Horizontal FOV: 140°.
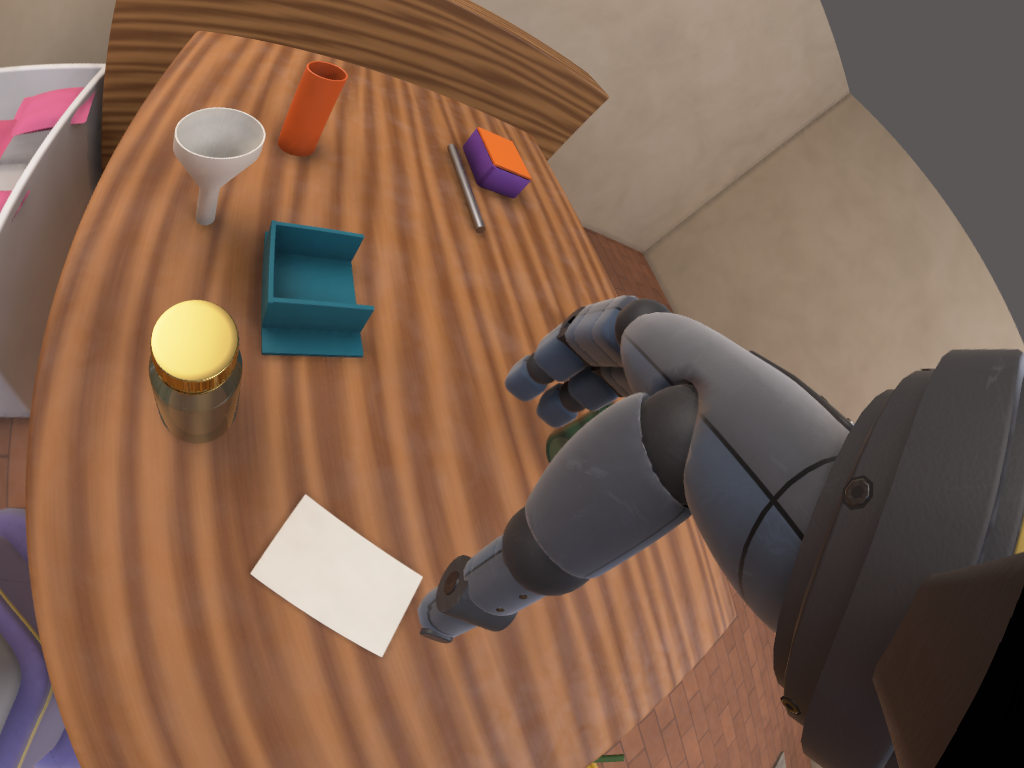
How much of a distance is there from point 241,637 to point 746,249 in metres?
3.33

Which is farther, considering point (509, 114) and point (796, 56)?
point (796, 56)

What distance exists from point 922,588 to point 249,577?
0.34 metres

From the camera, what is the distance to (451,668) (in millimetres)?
297

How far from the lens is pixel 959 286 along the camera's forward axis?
1465 mm

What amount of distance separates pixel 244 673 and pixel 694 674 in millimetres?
2051

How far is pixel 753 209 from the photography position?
2.58 m

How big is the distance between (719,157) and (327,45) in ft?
8.62

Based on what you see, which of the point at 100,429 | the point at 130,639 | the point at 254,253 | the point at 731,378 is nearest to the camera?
the point at 731,378

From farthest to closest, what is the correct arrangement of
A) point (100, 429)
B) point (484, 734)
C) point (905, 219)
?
1. point (905, 219)
2. point (484, 734)
3. point (100, 429)

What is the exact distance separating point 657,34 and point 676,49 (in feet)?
0.53

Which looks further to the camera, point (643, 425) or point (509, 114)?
point (509, 114)

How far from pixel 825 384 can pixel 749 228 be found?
4.143 ft

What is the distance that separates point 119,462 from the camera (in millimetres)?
208

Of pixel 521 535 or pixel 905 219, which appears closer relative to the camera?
pixel 521 535

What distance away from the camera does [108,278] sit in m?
0.24

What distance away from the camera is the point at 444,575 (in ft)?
0.36

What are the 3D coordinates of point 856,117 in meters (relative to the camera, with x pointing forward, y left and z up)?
(1.825, -2.468, 1.909)

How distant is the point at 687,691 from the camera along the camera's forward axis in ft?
4.72

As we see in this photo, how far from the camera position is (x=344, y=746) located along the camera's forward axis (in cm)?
21.2

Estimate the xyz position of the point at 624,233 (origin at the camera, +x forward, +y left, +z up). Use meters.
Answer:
(3.035, -0.876, 1.172)

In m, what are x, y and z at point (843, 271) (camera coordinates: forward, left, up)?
(2.110, -2.216, 0.752)

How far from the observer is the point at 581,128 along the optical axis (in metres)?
1.98
